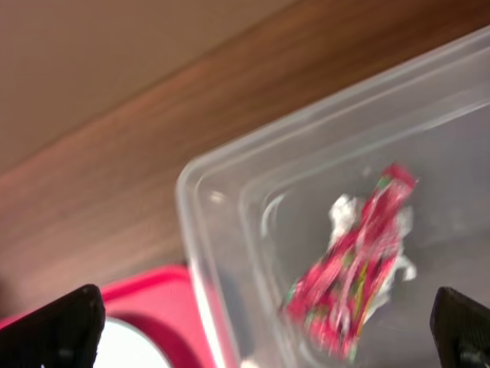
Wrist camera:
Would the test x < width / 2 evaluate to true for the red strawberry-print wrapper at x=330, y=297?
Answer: no
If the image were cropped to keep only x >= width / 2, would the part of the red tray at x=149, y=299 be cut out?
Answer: yes
